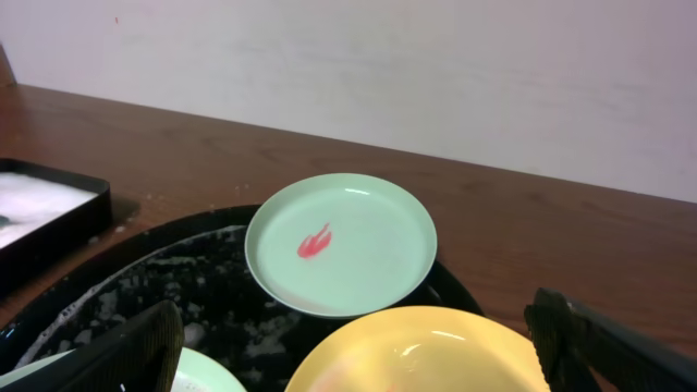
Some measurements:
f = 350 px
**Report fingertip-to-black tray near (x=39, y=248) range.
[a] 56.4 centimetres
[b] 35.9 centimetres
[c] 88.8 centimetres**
b

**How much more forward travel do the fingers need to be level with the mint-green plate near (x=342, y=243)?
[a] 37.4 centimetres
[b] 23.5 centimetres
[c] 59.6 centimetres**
b

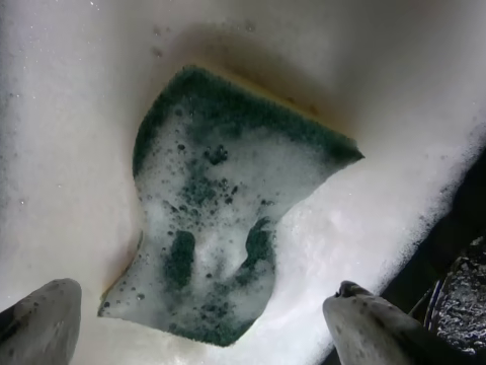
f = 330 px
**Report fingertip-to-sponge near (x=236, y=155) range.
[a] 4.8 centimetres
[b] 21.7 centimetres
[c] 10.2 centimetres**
a

